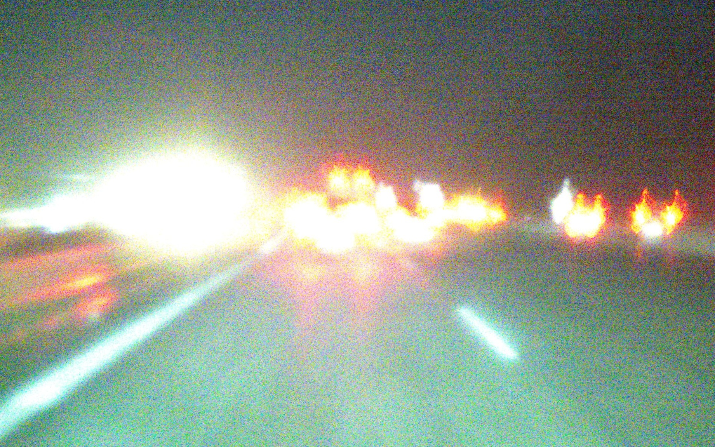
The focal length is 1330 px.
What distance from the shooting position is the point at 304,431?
29.2 feet

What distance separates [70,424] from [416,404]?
2663mm

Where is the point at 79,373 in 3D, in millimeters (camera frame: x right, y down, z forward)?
(-2445, 1314, 11724)

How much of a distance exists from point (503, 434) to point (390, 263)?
22.6 m

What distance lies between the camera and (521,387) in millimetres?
11023

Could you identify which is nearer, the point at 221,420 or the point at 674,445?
the point at 674,445

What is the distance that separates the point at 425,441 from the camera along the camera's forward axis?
8.50 meters

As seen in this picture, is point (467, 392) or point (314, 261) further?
point (314, 261)

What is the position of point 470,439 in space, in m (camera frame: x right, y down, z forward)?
(0.74, 1.41, 8.77)

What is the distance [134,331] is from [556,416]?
21.7 feet

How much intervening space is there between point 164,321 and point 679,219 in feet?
160

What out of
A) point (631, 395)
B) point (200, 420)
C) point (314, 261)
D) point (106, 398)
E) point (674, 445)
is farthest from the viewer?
point (314, 261)

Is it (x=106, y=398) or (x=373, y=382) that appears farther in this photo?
(x=373, y=382)

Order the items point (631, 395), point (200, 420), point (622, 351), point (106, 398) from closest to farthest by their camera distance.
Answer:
1. point (200, 420)
2. point (106, 398)
3. point (631, 395)
4. point (622, 351)

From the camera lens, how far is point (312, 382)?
11.2m

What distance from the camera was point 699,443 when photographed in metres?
8.69

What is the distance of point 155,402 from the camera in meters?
9.86

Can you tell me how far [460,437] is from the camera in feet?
29.5

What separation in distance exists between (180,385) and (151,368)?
3.92 ft

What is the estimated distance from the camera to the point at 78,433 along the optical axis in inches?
342

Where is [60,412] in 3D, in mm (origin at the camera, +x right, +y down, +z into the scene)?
(-2139, 1350, 9603)

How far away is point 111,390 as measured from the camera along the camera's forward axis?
10.8 m

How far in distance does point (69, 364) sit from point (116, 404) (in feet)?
9.41
